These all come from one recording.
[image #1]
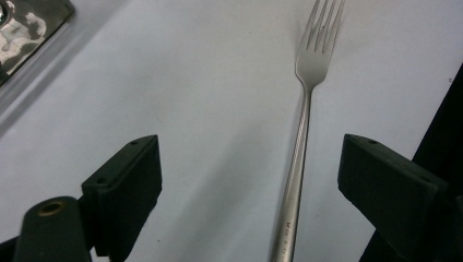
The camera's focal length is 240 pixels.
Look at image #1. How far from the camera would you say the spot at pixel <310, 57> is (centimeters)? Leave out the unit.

17.5

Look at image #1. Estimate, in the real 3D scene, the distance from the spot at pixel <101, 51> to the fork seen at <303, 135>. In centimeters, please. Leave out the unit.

15.9

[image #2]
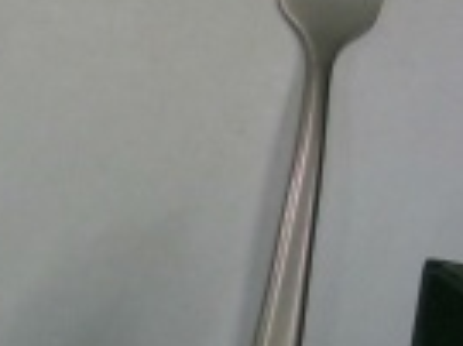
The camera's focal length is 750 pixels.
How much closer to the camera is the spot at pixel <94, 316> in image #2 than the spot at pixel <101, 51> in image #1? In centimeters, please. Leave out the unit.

3.0

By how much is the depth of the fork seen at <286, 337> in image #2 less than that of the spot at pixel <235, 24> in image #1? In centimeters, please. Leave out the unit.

2.8

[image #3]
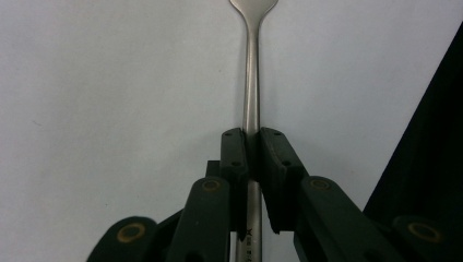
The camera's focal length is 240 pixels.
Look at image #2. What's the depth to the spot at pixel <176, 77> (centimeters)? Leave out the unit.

16.3

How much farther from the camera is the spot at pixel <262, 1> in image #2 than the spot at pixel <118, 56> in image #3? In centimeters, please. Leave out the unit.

6.7

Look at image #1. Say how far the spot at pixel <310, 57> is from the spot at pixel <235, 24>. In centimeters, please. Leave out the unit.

6.2

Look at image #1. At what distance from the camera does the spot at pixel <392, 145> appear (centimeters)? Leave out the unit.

16.1

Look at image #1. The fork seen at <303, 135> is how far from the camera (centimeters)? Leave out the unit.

16.2

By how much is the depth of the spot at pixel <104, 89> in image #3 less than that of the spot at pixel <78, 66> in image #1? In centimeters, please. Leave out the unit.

6.5

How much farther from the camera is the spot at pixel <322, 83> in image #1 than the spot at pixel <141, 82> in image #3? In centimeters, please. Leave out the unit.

6.5

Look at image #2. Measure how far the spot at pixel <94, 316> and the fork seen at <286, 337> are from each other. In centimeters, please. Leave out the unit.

3.9

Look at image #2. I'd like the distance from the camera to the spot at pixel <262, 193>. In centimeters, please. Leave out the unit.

16.0

